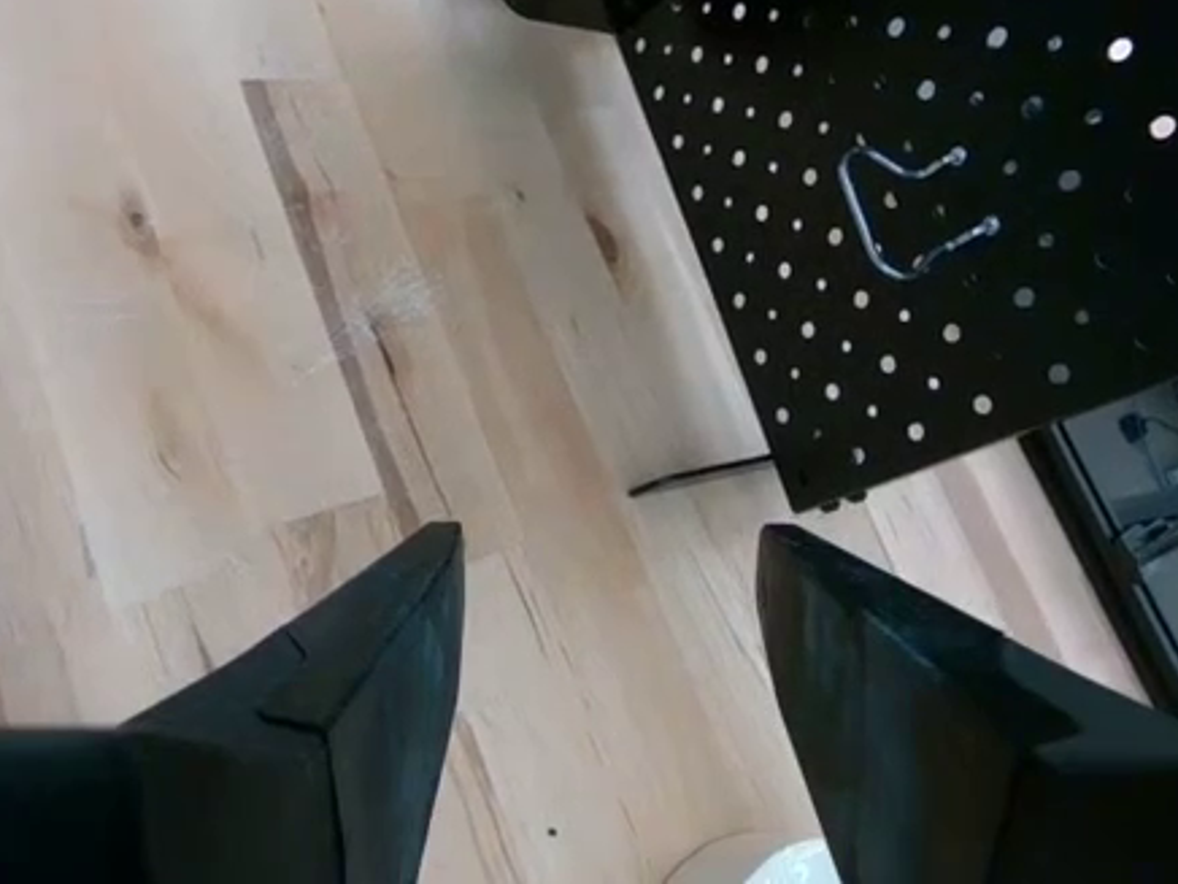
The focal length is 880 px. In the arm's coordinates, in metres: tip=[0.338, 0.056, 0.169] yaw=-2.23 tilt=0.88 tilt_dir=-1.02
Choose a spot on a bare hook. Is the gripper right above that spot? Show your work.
Bare hook: at (909, 204)
Going straight down, the gripper lands at: (326, 707)
Gap right in the picture ≈ 0.157 m
Gap up in the picture ≈ 0.156 m
Picture right, in the arm's axes = (cos(yaw), sin(yaw)) = (cos(-2.23), sin(-2.23)) = (-0.612, -0.790)
Picture up, in the arm's axes = (-sin(yaw), cos(yaw)) = (0.790, -0.612)
Move = gap right × picture right + gap up × picture up = 0.157 × (-0.612, -0.790) + 0.156 × (0.790, -0.612) = (0.027, -0.220) m
New position = tip + move = (0.338, 0.056) + (0.027, -0.220) = (0.365, -0.164) m
Distance to move = √(0.027² + (-0.220)²) = 0.222 m
Lined up (within 0.02 m)? 0.222 ≥ 0.02, so no
